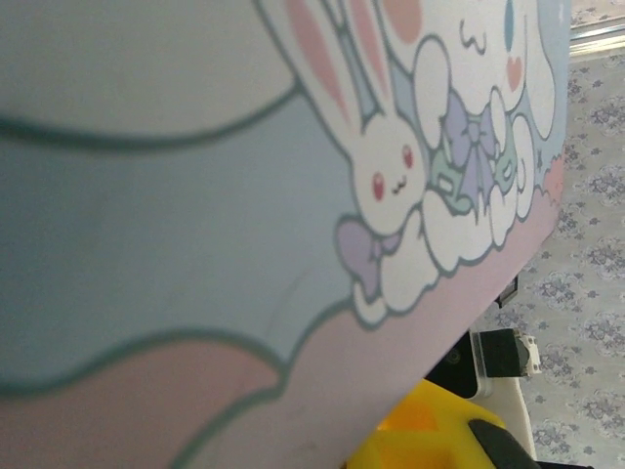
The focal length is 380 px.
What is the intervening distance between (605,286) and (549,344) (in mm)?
123

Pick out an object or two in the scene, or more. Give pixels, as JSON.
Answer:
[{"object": "tin", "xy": [196, 245]}]

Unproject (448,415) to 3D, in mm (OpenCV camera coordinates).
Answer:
(22, 30, 63)

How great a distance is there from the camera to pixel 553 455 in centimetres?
58.3

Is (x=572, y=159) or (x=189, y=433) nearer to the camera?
(x=189, y=433)

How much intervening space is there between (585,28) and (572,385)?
0.575 meters

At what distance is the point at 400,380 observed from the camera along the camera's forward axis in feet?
0.230

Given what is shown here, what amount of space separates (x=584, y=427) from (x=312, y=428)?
70.4 centimetres

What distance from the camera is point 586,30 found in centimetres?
62.5

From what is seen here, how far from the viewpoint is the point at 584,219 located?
2.007 ft

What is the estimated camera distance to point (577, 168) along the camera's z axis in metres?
0.628

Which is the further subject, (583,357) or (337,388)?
(583,357)

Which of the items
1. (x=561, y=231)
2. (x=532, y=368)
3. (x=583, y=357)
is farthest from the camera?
(x=561, y=231)

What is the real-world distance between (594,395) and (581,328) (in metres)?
0.097

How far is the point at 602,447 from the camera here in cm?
55.5

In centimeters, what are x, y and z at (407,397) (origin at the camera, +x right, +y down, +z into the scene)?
(1.6, 2.9, 6.8)

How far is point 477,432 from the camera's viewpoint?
5.8 centimetres

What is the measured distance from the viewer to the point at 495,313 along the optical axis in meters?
0.657
